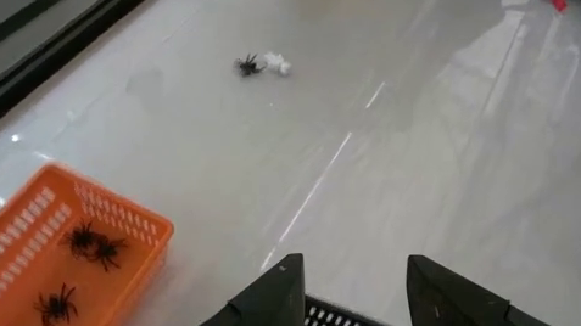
Report the distance the orange tray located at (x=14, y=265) lies ahead of the fingertips along the gripper's heading. A rough figure will do. Spell it out.
Sixteen centimetres

which direction should the robot hand go, and how much, to face the black spider located at (x=56, y=308) straight on
A rough figure will do. Spell it out.
Left by twenty-one centimetres and down by twelve centimetres

With respect to the gripper, is the orange tray located on the left or on the right?
Left

